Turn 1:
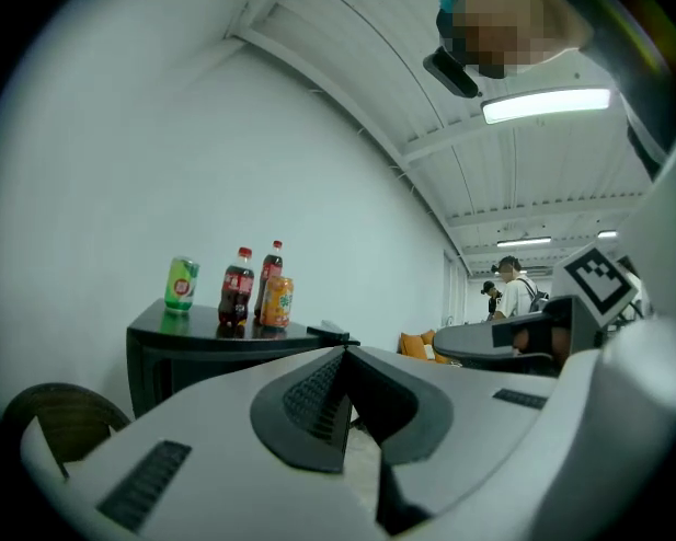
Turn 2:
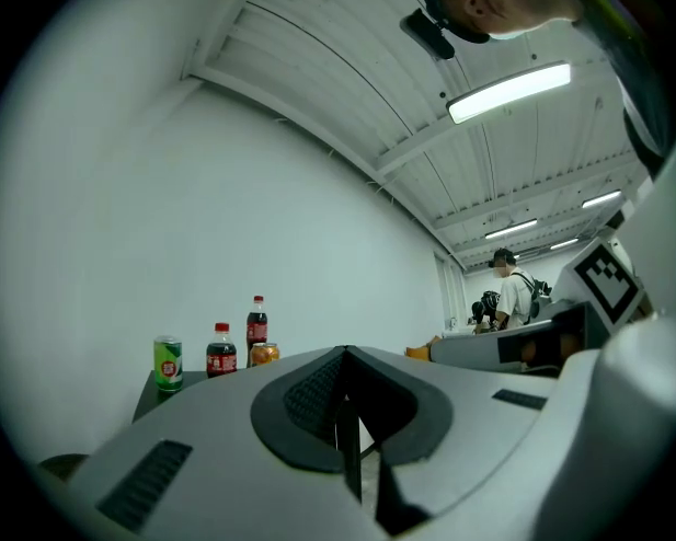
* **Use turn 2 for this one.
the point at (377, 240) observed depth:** 1.57 m.
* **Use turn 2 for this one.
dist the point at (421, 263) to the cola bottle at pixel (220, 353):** 2.43 m.
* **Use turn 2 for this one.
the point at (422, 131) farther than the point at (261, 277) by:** 0.39 m.
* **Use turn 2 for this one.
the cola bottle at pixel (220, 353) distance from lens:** 0.26 m.
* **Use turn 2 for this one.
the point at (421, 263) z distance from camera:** 2.22 m.
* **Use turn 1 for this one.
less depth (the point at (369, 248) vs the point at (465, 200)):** The point at (369, 248).
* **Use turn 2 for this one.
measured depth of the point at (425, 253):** 2.45 m.
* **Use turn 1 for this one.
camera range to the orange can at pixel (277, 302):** 0.34 m.
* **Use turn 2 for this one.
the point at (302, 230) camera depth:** 1.00 m.
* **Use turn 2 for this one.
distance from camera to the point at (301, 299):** 0.90 m.
